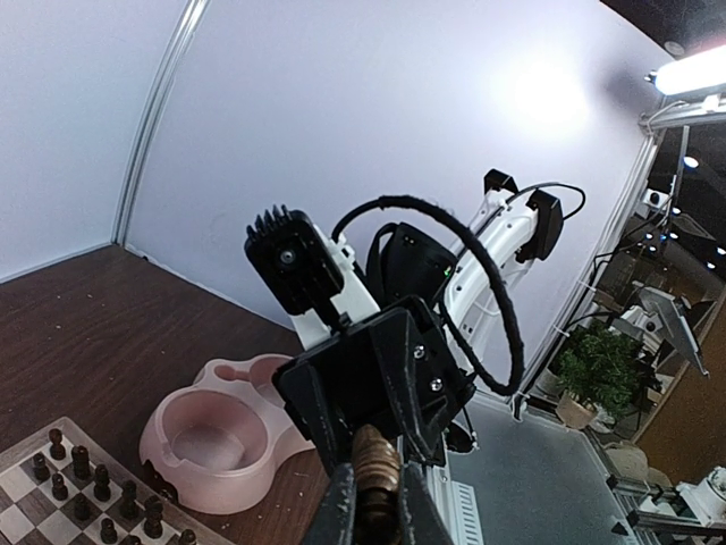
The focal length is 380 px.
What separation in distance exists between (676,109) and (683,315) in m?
0.392

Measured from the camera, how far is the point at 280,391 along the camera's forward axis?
0.201 m

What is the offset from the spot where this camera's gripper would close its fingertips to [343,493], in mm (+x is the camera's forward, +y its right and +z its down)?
(-16, -8, -6)

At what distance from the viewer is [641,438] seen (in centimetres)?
228.4

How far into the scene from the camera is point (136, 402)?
1.318 feet

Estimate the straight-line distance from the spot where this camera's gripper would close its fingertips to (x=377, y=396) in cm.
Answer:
11.7

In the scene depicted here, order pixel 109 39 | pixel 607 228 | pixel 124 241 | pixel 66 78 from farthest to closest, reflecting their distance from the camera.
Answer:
1. pixel 124 241
2. pixel 607 228
3. pixel 109 39
4. pixel 66 78

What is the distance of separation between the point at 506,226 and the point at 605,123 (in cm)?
50.9

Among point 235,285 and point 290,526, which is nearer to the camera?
point 290,526

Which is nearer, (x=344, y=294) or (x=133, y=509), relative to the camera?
(x=344, y=294)

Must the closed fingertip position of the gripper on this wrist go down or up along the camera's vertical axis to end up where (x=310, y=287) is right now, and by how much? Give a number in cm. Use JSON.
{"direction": "up", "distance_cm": 5.1}

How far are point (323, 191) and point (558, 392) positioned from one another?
765 mm

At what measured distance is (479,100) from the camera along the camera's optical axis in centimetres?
66.2

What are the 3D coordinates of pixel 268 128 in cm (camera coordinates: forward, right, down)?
(71.1, -21.2, -31.4)

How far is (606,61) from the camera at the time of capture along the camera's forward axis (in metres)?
0.604

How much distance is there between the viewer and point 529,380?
811 mm

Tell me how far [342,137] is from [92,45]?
51.3cm

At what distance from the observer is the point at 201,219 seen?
2.545 ft

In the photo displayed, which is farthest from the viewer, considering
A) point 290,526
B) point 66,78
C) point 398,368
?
point 66,78

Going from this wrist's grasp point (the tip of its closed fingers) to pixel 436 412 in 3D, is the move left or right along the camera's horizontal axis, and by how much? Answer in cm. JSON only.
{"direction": "right", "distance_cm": 3.1}

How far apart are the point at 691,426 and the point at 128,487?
3.041 metres

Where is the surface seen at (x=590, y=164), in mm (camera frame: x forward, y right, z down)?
(673, 447, -246)

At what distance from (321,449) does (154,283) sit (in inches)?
26.58

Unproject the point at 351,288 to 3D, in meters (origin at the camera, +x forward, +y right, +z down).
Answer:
(0.216, -0.012, 0.003)

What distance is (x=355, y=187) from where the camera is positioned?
731mm

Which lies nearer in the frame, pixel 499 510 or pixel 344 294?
pixel 344 294

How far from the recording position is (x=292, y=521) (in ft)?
1.158
